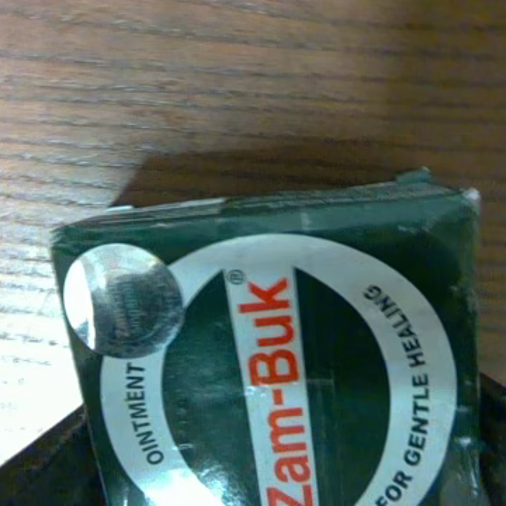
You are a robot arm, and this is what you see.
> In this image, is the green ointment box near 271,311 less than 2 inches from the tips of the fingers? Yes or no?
Yes
